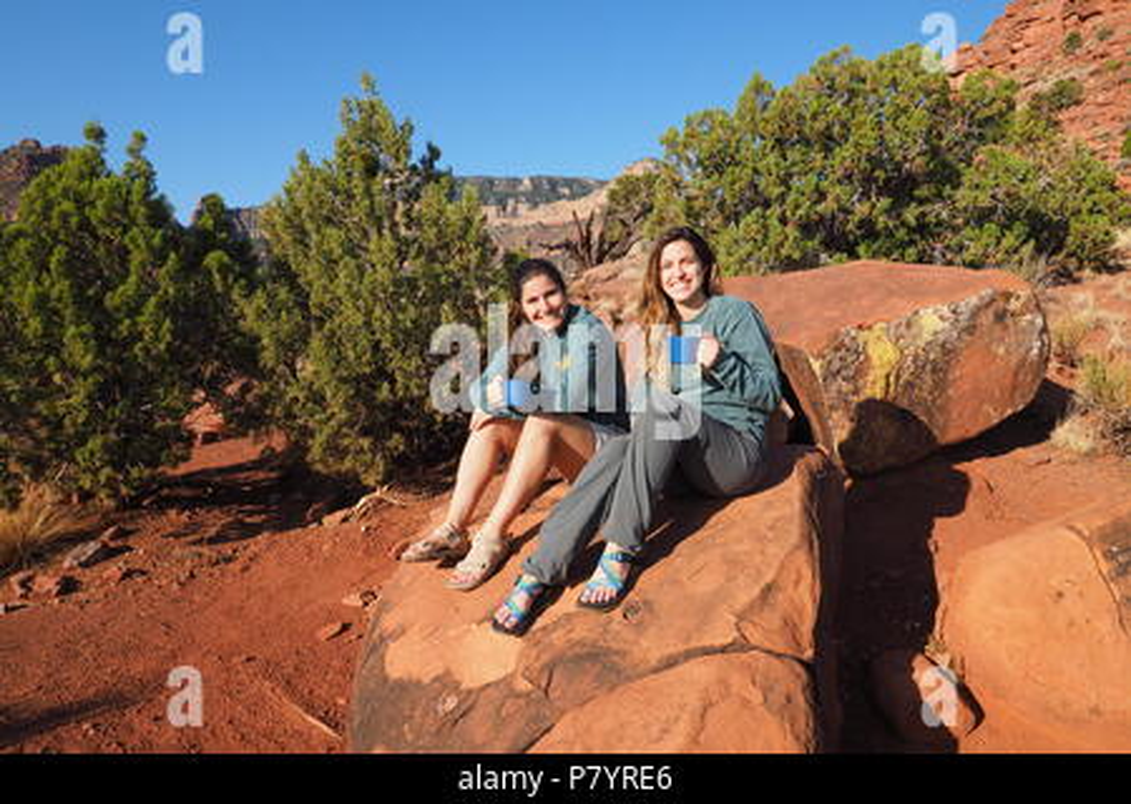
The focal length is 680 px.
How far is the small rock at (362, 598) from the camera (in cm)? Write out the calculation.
Edges: (342, 604), (378, 594)
True size: about 22.4 cm
Size in pixels = sqrt((378 - 342)^2 + (604 - 594)^2) = 37 px
Depth = focal length * true size / size in pixels = 680 * 22.4 / 37 = 411.7 cm
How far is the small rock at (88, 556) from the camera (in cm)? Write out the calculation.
Edges: (62, 566), (109, 542)
True size: about 38.8 cm
Size in pixels = sqrt((109 - 62)^2 + (566 - 542)^2) = 53 px
Depth = focal length * true size / size in pixels = 680 * 38.8 / 53 = 497.8 cm
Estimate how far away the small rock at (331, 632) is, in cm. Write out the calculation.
Edges: (318, 639), (349, 623)
True size: about 18.7 cm
Size in pixels = sqrt((349 - 318)^2 + (639 - 623)^2) = 35 px
Depth = focal length * true size / size in pixels = 680 * 18.7 / 35 = 363.3 cm
